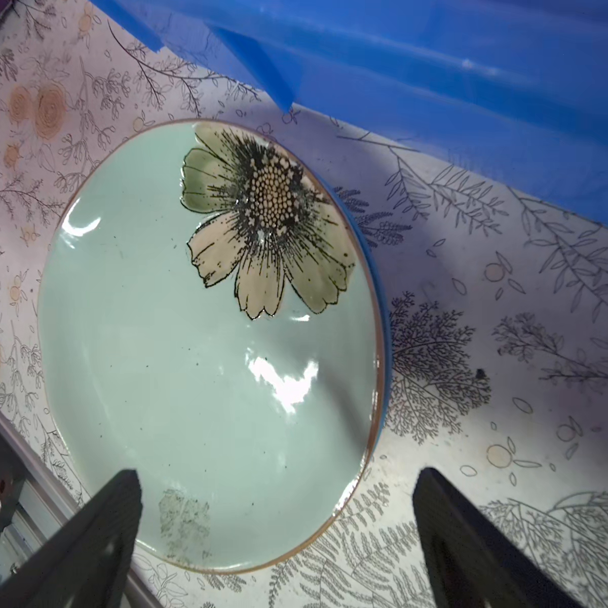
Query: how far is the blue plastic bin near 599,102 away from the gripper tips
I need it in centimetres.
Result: 10.3 centimeters.
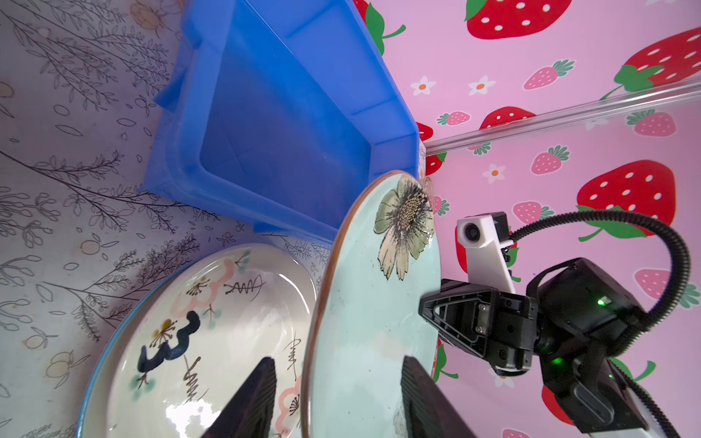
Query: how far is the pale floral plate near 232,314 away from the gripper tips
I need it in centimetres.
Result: 16.5 centimeters.
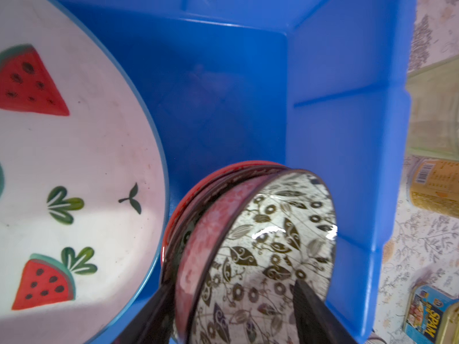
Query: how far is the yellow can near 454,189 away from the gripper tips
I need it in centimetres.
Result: 30.8 centimeters.
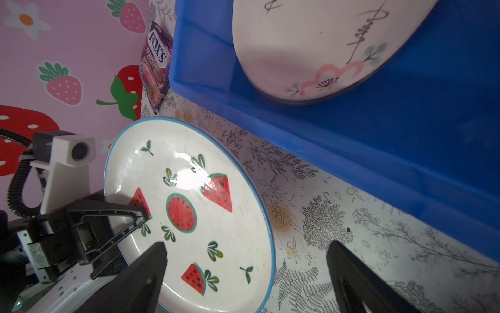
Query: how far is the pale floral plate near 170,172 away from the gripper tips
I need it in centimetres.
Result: 11.7 centimeters.
